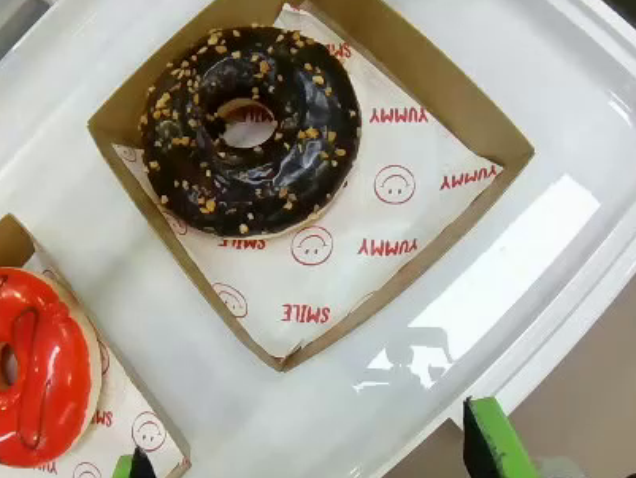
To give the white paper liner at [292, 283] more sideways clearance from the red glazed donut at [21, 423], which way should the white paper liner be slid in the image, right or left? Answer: right
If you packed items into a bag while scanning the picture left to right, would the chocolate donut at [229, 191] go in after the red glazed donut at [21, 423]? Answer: yes
